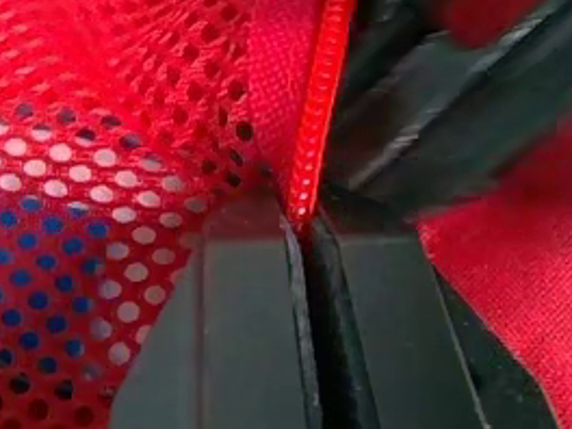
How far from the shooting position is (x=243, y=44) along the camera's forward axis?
110 mm

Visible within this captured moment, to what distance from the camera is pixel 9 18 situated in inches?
4.63

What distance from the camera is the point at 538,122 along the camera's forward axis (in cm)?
10.4

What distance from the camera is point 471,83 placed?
0.331 feet

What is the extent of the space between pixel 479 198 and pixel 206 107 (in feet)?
0.137

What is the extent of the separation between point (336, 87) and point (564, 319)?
0.047 m

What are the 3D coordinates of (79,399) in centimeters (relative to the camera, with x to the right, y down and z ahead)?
(-2.4, 2.2, 10.1)

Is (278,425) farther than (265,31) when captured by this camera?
No

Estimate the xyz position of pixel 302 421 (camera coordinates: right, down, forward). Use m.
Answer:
(0.001, 0.014, 0.062)

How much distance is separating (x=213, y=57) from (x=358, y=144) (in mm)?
22

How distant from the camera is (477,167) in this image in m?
0.107

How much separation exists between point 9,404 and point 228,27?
0.054 m

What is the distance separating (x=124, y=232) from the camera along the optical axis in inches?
4.11

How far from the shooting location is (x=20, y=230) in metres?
0.104

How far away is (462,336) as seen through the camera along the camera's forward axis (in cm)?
7.1

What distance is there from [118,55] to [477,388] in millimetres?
70

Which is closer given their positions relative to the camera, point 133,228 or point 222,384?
point 222,384

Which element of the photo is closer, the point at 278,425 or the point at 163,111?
the point at 278,425

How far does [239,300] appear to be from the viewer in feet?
0.229

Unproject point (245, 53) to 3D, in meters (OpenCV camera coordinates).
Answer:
(-0.005, -0.021, 0.109)

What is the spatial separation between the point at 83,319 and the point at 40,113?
27 mm
